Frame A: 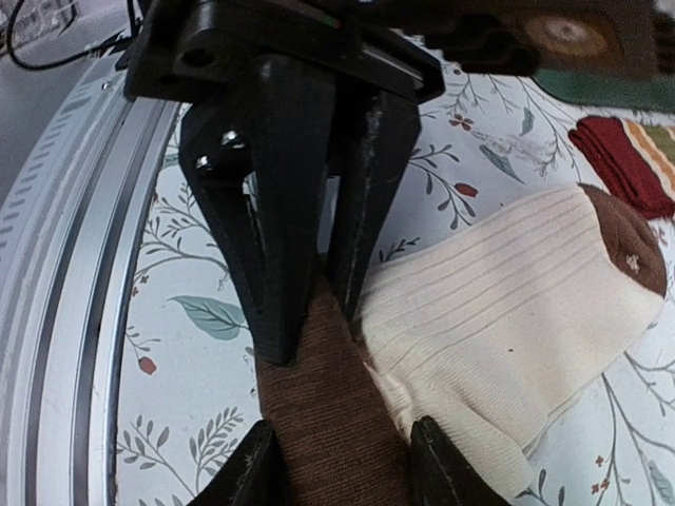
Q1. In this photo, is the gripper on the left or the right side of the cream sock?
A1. left

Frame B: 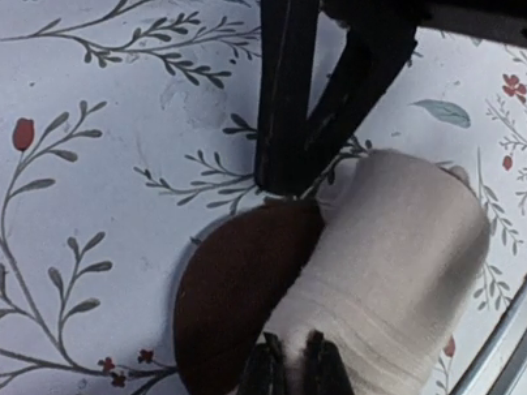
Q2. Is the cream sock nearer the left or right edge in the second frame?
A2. right

